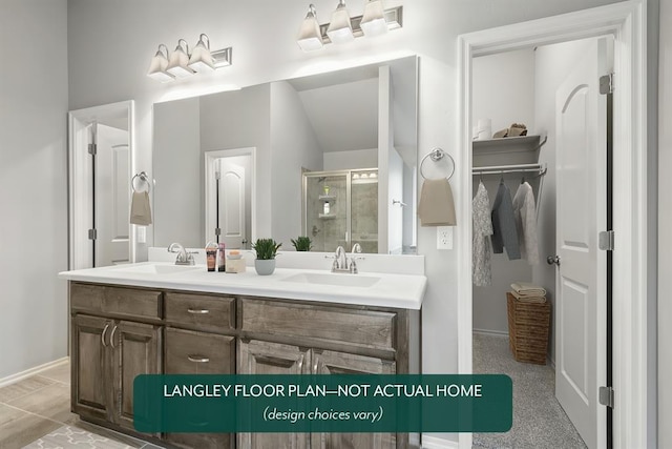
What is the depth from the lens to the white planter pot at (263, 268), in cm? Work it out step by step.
Opposite edges: (254, 267), (275, 267)
Physical span across the line of sight ≈ 11.5 cm
Span in pixels = 275 - 254 = 21 px
Focal length ≈ 330 px
Depth = focal length × physical span / span in pixels = 330 × 11.5 / 21 = 180.7 cm
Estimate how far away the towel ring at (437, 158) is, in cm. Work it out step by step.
Opposite edges: (419, 164), (455, 164)
Physical span across the line of sight ≈ 19.3 cm
Span in pixels = 455 - 419 = 36 px
Depth = focal length × physical span / span in pixels = 330 × 19.3 / 36 = 176.9 cm
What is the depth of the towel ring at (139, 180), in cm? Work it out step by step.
Opposite edges: (141, 172), (141, 192)
Physical span across the line of sight ≈ 15.5 cm
Span in pixels = 192 - 172 = 20 px
Depth = focal length × physical span / span in pixels = 330 × 15.5 / 20 = 255.8 cm
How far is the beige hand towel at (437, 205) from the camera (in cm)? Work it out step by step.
Opposite edges: (437, 179), (437, 226)
Physical span across the line of sight ≈ 23.9 cm
Span in pixels = 226 - 179 = 47 px
Depth = focal length × physical span / span in pixels = 330 × 23.9 / 47 = 167.8 cm
